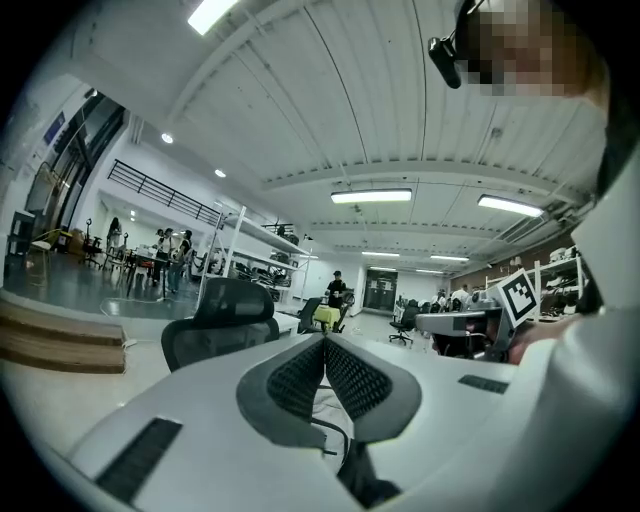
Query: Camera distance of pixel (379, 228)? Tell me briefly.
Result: 3.65 m, roughly.
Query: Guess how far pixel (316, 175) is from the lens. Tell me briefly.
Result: Somewhere near 2.22 m.
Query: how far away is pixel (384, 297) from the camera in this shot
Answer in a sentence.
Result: It's roughly 5.52 m from the lens.
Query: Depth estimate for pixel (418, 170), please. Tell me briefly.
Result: Depth: 1.58 m.
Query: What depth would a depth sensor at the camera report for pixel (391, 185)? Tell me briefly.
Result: Around 2.22 m.
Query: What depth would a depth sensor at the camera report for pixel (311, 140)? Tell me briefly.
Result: Somewhere near 1.68 m.
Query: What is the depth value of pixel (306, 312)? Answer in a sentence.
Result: Pixel (306, 312) sits about 2.35 m away.
